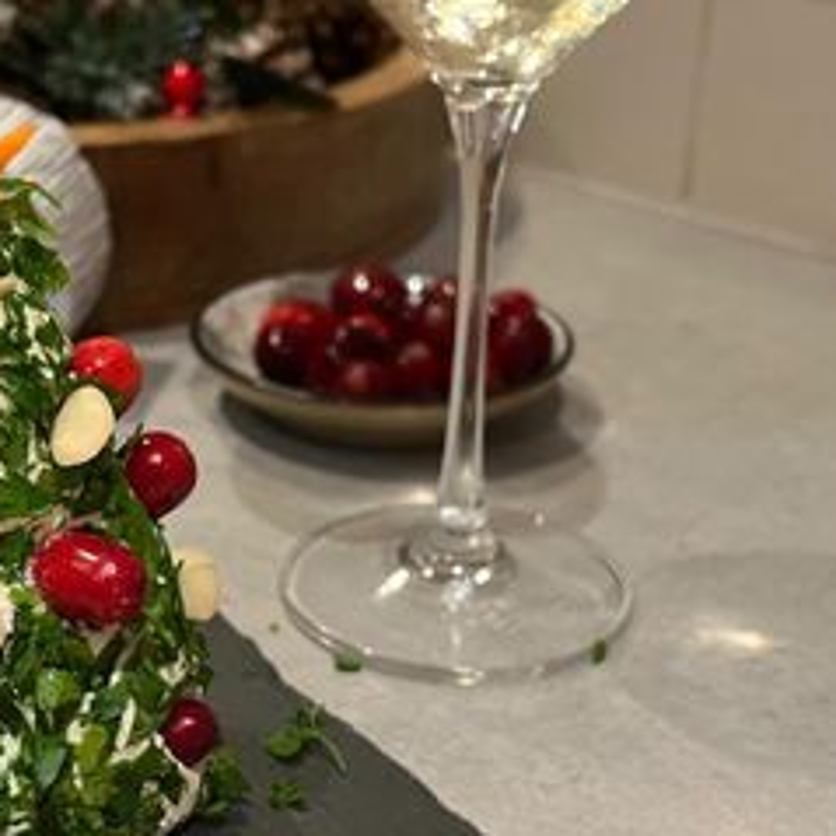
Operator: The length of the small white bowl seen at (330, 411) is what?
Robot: About 8.1 centimeters.
